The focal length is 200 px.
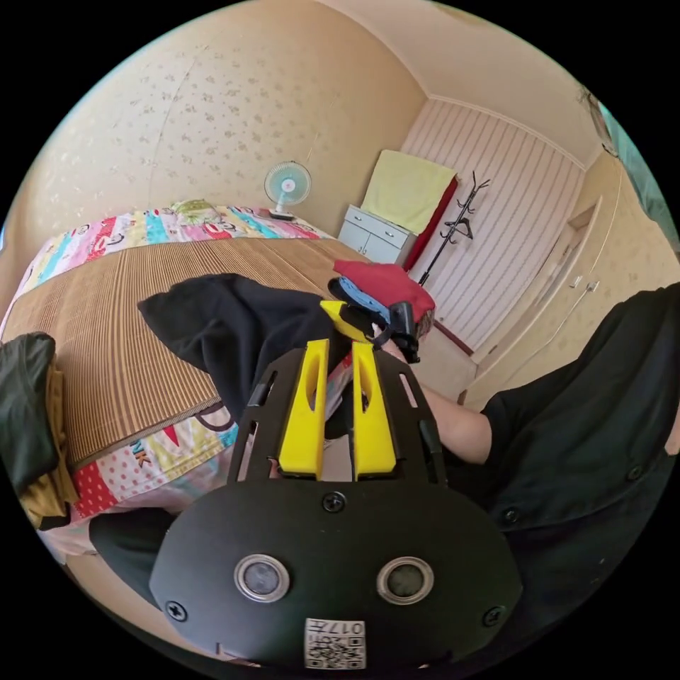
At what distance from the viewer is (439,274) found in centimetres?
224.9

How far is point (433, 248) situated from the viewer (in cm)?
213.7

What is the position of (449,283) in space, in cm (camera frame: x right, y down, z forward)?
(133.1, -78.6, 222.9)

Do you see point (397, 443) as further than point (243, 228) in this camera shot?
No

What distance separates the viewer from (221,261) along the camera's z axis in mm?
667

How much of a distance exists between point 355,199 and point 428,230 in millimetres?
1010

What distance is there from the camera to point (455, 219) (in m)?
1.861

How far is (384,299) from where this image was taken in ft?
2.222

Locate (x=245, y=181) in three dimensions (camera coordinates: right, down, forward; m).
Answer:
(-0.830, -1.404, 1.237)

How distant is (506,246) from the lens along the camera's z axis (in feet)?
5.450

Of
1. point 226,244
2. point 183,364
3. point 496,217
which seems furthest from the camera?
point 496,217

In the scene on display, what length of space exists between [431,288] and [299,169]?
201.1 centimetres

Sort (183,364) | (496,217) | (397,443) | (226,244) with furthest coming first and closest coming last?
(496,217) → (226,244) → (183,364) → (397,443)

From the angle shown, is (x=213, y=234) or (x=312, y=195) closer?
(x=213, y=234)

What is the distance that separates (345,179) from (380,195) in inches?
18.29

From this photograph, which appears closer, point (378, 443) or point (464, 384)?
point (378, 443)

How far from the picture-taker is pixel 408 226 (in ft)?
6.461

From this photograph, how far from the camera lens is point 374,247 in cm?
215.3

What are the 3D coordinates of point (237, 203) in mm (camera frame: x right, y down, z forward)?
(-919, -1247, 1341)

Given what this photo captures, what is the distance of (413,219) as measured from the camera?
1909mm

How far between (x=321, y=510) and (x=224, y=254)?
942 mm

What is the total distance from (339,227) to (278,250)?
1783 mm

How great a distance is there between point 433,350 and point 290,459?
2.376m
